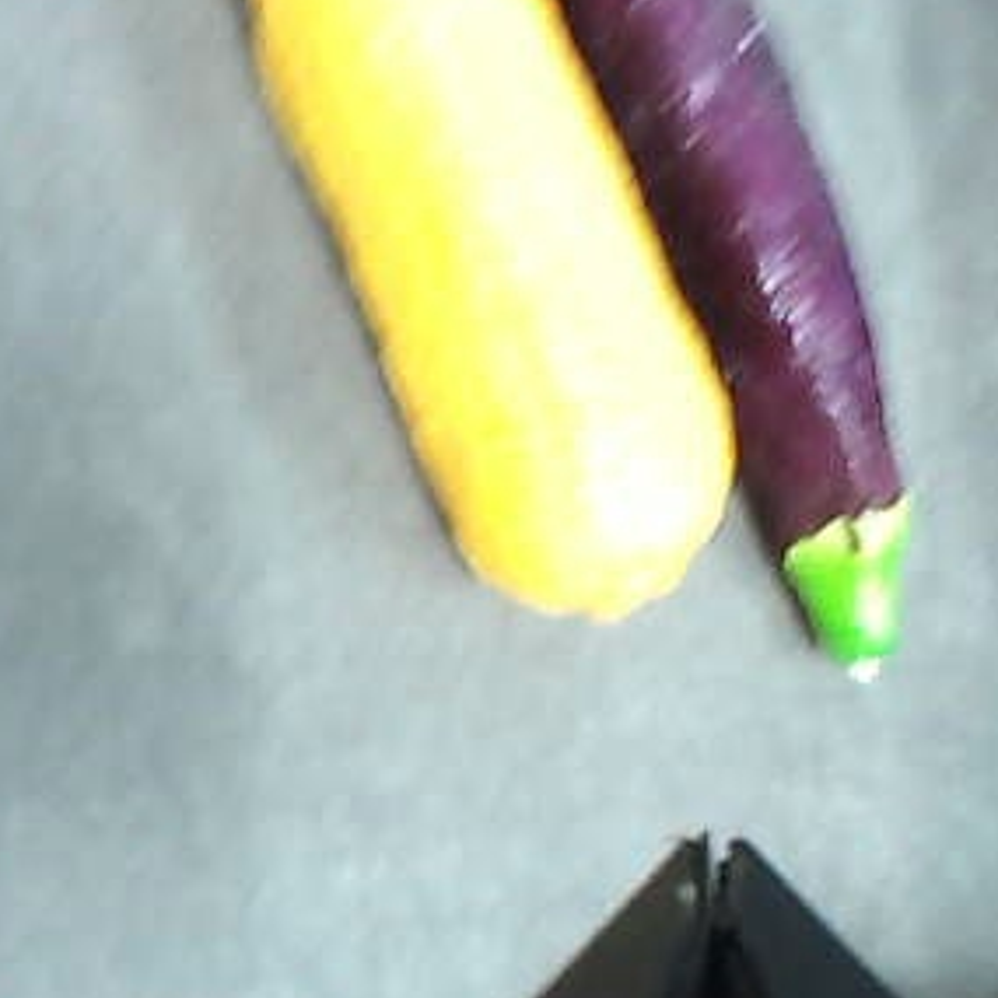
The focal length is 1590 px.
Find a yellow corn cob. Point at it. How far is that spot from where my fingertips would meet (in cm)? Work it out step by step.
Where the fingertips would meet: at (711, 894), depth ≈ 13.3 cm
Yellow corn cob: at (558, 393), depth ≈ 23.1 cm
Forward = object depth - fingertip depth = 23.1 - 13.3 = 9.8 cm
Right of the fingertips ≈ -2.2 cm
Down from the fingertips ≈ -5.3 cm
Total distance = sqrt(forward^2 + right^2 + down^2) = sqrt(9.8^2 + (-2.2)^2 + (-5.3)^2) = 11.4 cm
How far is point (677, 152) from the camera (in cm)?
26.6
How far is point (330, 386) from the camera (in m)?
0.247
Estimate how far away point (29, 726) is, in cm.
20.5
